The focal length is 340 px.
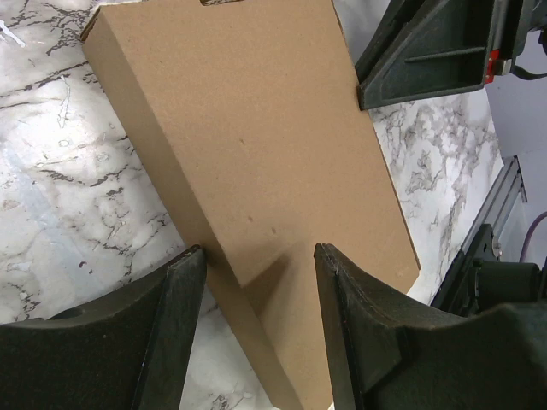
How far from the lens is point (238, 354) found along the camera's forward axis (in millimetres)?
174

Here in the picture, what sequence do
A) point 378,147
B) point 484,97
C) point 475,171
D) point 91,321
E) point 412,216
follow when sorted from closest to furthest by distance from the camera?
point 91,321 < point 378,147 < point 412,216 < point 475,171 < point 484,97

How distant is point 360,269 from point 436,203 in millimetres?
287

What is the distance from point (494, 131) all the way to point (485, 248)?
0.215m

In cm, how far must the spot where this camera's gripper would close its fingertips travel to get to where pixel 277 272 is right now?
1.4

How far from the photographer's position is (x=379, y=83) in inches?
7.66

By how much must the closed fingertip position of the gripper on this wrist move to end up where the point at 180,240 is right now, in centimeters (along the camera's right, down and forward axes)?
(-3.8, -0.4, 0.7)

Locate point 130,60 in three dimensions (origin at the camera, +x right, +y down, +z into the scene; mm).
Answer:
(-50, -51, 113)

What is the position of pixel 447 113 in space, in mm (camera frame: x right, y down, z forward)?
(204, -115, 398)

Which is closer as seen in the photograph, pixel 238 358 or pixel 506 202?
pixel 238 358

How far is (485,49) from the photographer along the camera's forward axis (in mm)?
191

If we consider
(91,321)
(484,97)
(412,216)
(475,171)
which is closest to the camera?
(91,321)

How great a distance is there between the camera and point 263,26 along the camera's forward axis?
0.506ft

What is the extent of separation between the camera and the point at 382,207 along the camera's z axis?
21.3 centimetres

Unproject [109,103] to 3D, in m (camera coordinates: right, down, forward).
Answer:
(-0.070, -0.044, 0.139)

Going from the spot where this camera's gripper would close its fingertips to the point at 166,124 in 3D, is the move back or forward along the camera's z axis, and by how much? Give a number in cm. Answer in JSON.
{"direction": "back", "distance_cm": 2.8}

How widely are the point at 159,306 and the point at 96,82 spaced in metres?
0.100

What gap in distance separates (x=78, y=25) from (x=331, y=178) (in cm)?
13.2

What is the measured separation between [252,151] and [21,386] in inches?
4.49

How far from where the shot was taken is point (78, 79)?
0.431 ft

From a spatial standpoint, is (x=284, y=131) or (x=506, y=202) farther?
(x=506, y=202)

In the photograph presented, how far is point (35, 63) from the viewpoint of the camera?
0.122 m

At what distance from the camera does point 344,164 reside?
0.620 ft

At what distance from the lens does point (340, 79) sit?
0.190 m

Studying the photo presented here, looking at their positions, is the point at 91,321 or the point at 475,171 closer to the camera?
the point at 91,321

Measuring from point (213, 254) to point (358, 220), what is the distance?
9.3 centimetres

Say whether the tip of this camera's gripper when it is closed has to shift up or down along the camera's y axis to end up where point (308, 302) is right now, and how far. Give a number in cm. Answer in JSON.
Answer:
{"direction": "down", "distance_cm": 2.8}
